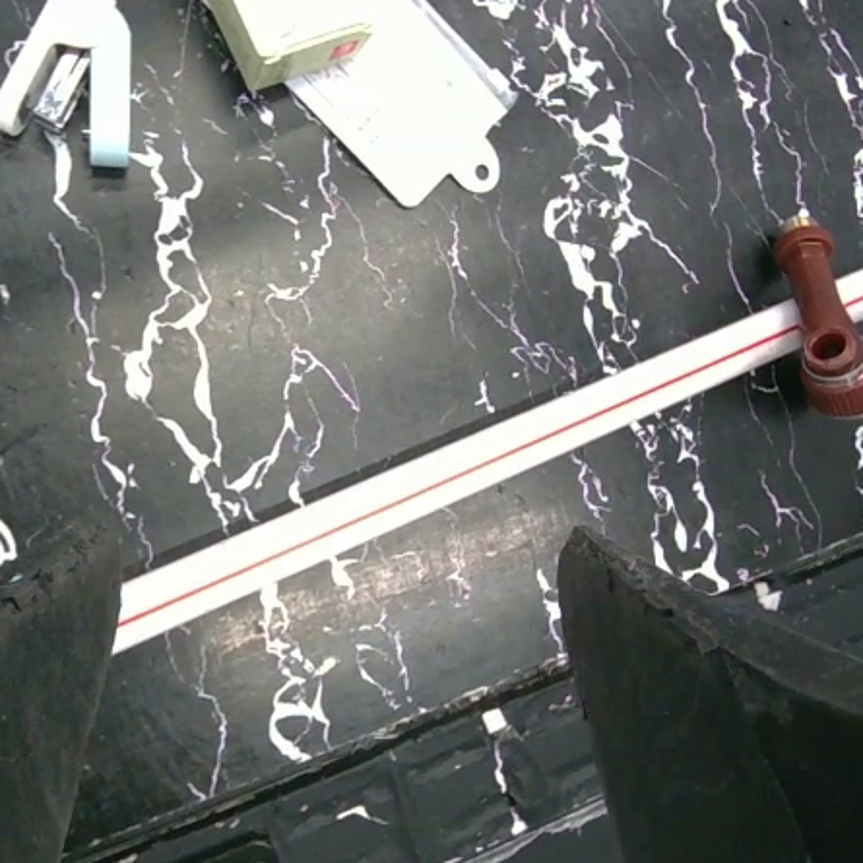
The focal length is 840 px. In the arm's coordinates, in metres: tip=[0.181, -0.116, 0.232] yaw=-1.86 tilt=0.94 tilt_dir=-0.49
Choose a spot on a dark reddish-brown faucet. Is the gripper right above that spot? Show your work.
Dark reddish-brown faucet: pixel (846, 379)
Going straight down, the gripper lands at: (209, 497)
Offset right in the picture ≈ 0.301 m
Offset up in the picture ≈ 0.055 m
Picture right, in the arm's axes = (cos(yaw), sin(yaw)) = (cos(-1.86), sin(-1.86)) = (-0.285, -0.958)
Picture up, in the arm's axes = (-sin(yaw), cos(yaw)) = (0.958, -0.285)
Move = offset right × picture right + offset up × picture up = 0.301 × (-0.285, -0.958) + 0.055 × (0.958, -0.285) = (-0.033, -0.304) m
New position = tip + move = (0.181, -0.116) + (-0.033, -0.304) = (0.148, -0.420) m
Distance to move = √((-0.033)² + (-0.304)²) = 0.306 m
Lined up (within 0.02 m)? 0.306 ≥ 0.02, so no
